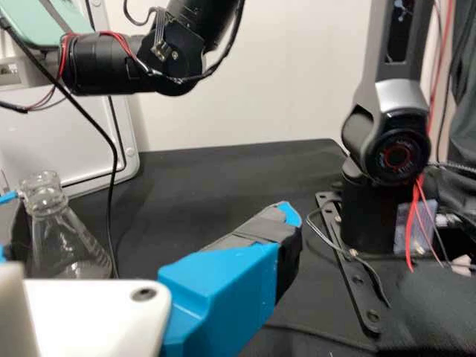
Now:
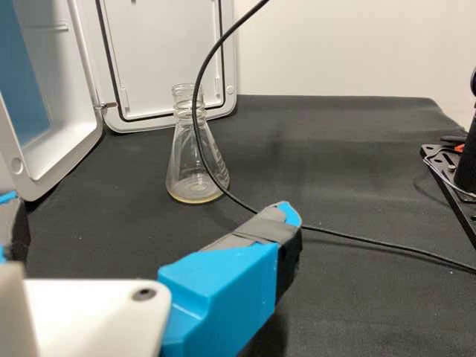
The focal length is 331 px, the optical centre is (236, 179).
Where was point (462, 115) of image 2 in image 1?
hidden
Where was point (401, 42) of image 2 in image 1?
[294, 90]
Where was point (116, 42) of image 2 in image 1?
out of view
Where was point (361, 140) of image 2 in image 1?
[262, 193]
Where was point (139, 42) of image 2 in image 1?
[13, 116]
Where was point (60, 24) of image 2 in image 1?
out of view
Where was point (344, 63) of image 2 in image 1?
[246, 113]
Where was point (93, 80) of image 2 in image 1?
out of view
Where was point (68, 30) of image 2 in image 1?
out of view
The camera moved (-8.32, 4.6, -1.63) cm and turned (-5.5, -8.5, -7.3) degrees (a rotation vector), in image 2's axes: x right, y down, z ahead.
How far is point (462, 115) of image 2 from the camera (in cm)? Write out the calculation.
Match in image 1: hidden, so can't triangulate
Depth by eye ≈ 76.8 cm
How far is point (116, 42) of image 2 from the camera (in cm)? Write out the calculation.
Match in image 1: out of view, so can't triangulate
Depth by eye ≈ 55.4 cm
